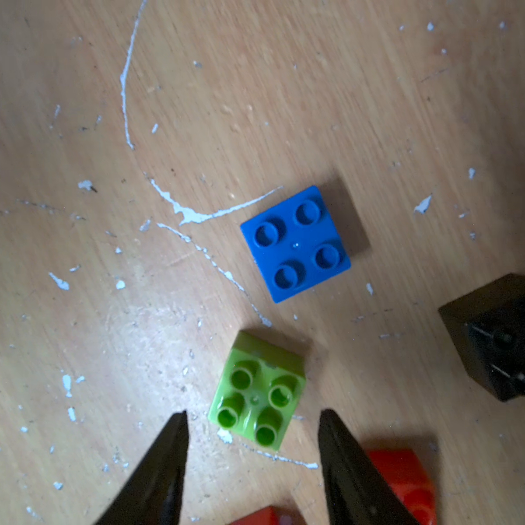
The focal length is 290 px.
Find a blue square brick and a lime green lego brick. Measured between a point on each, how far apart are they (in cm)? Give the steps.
Blue square brick: at (294, 241), depth ≈ 10.8 cm
Lime green lego brick: at (261, 381), depth ≈ 11.6 cm
Difference across the image ≈ 5.2 cm
Depth difference = 11.6 - 10.8 = 0.8 cm
Distance = √(difference across the image² + depth difference²) = √(5.2² + 0.8²) = 5.3 cm
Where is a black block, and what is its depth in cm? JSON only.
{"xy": [509, 327], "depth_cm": 10.3}
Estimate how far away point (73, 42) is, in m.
0.130
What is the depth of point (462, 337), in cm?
11.4
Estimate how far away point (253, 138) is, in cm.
12.4
